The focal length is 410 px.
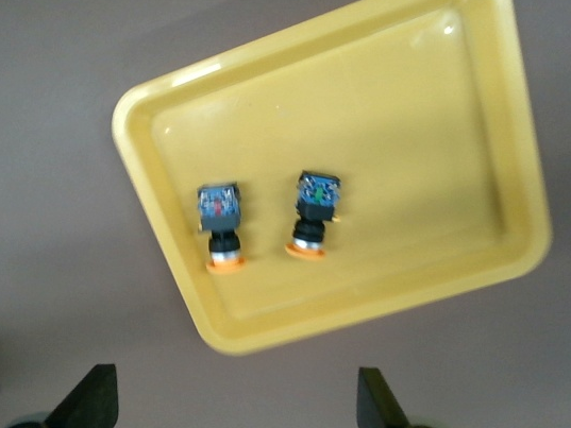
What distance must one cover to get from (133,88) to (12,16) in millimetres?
132

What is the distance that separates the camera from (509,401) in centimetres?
44.0

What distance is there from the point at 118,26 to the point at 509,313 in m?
0.457

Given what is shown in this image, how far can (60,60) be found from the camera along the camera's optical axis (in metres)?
0.360

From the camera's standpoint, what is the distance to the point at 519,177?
361mm

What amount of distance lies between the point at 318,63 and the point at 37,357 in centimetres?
42.6

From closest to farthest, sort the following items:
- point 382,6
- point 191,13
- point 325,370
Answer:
point 382,6 < point 191,13 < point 325,370

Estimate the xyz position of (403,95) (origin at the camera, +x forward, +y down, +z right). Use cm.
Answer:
(36.5, -10.4, 10.2)

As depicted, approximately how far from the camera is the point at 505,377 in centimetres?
43.3

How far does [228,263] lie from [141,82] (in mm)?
181

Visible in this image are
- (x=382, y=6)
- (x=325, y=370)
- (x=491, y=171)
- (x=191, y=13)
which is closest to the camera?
(x=382, y=6)

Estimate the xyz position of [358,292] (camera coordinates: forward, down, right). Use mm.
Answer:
(405, 77, 72)

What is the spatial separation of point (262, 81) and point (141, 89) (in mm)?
102

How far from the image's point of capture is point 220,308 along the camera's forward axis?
415mm

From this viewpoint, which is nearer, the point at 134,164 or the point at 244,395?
the point at 134,164

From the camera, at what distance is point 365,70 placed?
1.181 ft

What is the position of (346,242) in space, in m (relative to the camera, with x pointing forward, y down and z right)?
(0.400, 0.028, 0.058)

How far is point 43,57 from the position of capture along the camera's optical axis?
36.0 centimetres

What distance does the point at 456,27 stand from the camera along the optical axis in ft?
1.149

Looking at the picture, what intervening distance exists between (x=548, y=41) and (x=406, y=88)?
0.119 metres

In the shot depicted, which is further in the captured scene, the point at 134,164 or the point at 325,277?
the point at 325,277

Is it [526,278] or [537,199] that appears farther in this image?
[526,278]

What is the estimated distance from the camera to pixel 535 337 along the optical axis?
0.420m
